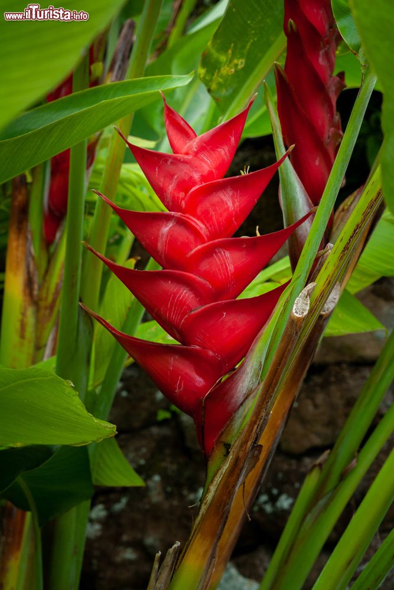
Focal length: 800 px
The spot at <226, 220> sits 0.598 m from the camera.
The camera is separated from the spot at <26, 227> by 1.078 m.
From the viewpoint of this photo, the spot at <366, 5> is 0.424 m away.
